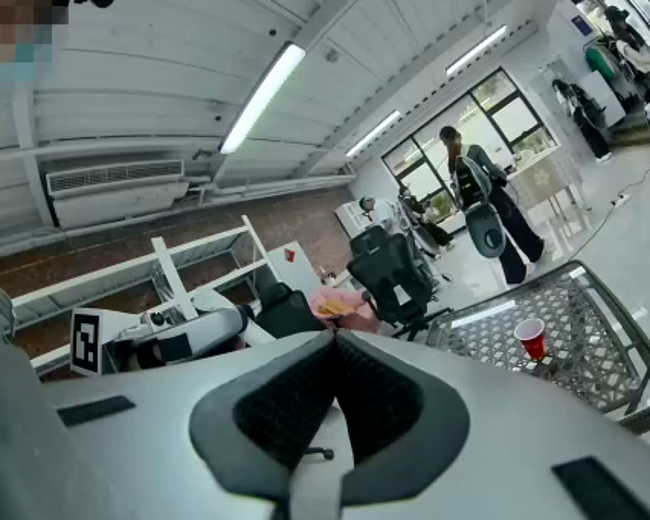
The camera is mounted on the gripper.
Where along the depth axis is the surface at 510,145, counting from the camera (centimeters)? Roughly 354.0 cm from the viewpoint.
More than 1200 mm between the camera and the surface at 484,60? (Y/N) Y
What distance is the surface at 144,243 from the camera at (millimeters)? It's 2215 mm away.
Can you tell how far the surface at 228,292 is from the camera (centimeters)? It's roughly 264.4 cm from the lens.
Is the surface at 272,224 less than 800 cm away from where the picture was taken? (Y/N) Y
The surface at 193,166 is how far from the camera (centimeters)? 248.0 cm from the camera.
